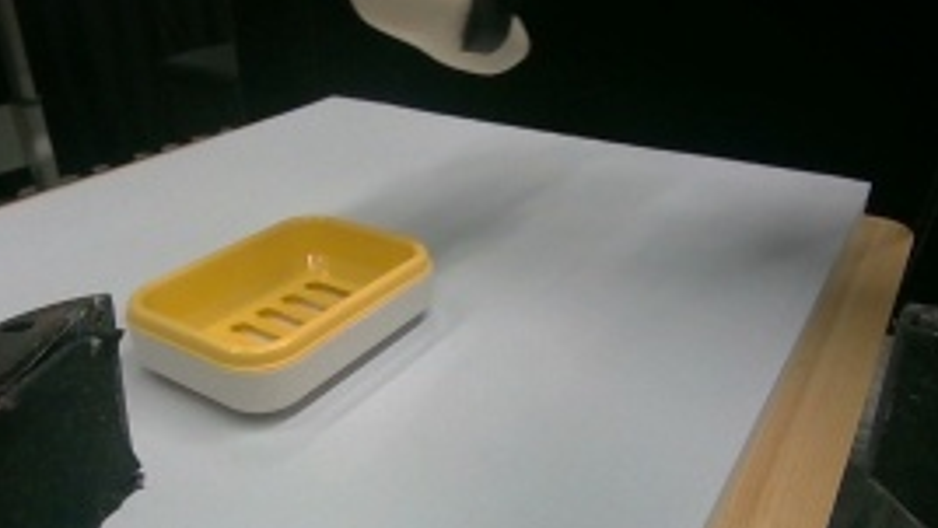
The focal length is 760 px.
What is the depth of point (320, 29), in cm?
114.9
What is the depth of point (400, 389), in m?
0.331
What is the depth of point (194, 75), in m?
1.687
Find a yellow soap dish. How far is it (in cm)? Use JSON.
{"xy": [253, 323], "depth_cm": 36.3}
